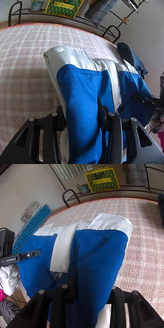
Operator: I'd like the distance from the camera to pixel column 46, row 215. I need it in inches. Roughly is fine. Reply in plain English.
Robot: In camera coordinates, pixel column 46, row 215 has a depth of 74 in.
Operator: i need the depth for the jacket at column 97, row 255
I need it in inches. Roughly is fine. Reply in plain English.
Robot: From the viewpoint of this photo, the jacket at column 97, row 255 is 4 in away.
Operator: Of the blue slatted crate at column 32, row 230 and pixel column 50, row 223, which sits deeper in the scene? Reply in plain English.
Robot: From the camera's viewpoint, the farther of the blue slatted crate at column 32, row 230 and pixel column 50, row 223 is the blue slatted crate at column 32, row 230.
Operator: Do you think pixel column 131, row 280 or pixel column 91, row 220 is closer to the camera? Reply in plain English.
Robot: Of pixel column 131, row 280 and pixel column 91, row 220, nearest the camera position is pixel column 131, row 280.
